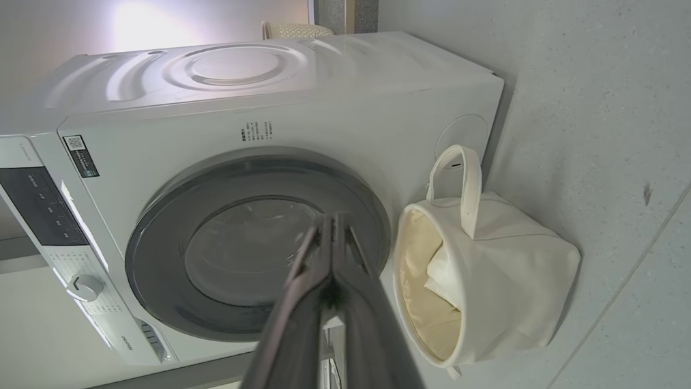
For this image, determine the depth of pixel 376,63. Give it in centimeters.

Estimated at 67.7 cm.

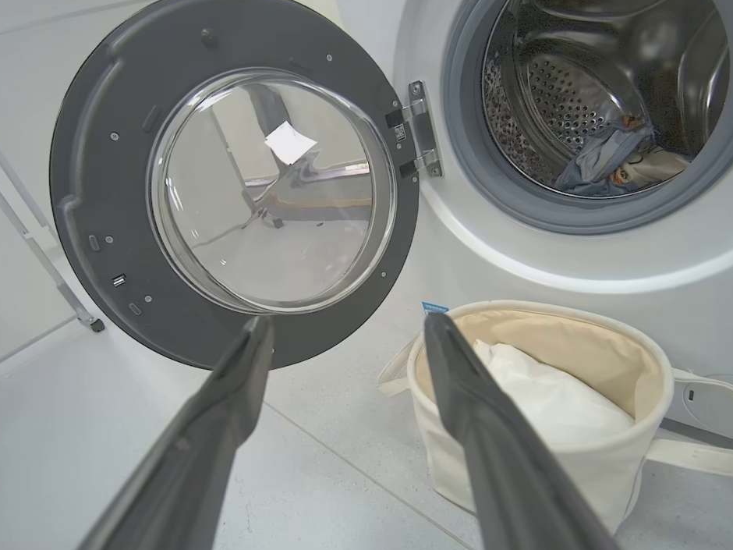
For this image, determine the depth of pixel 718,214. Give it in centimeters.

Estimated at 41.0 cm.

